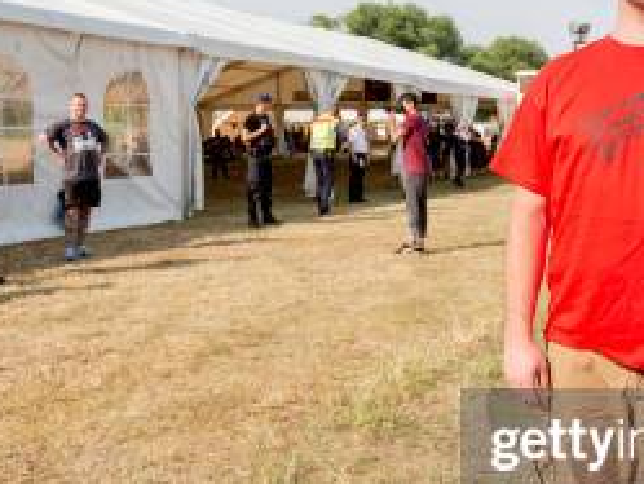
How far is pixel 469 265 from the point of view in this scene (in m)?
9.17

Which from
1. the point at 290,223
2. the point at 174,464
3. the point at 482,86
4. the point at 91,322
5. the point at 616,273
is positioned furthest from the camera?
the point at 482,86

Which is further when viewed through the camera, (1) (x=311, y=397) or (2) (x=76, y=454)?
(1) (x=311, y=397)

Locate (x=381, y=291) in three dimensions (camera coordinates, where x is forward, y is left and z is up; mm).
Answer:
(7754, -556, -473)

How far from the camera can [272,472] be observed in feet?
12.2

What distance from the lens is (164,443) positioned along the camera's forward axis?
409 cm

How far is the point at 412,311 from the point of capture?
692cm

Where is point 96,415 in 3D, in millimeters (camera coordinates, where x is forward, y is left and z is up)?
(4476, 1235, -955)

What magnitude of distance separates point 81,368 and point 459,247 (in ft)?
20.5

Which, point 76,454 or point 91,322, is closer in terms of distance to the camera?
point 76,454

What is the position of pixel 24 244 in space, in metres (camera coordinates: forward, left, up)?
(10.62, 3.83, -0.05)

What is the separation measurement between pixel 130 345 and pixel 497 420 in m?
2.70

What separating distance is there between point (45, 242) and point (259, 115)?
10.9ft

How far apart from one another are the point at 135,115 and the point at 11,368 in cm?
802

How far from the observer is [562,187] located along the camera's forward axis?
1924 millimetres

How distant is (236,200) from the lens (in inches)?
666

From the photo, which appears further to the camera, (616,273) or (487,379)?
(487,379)

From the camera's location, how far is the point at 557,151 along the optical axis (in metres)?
1.92

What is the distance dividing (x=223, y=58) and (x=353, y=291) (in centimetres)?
758

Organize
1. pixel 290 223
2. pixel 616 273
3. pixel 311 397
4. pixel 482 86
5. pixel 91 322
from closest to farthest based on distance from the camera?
pixel 616 273 → pixel 311 397 → pixel 91 322 → pixel 290 223 → pixel 482 86

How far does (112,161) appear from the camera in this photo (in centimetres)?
1246

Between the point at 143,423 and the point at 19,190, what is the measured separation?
7339mm

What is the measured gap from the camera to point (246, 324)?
6446 mm
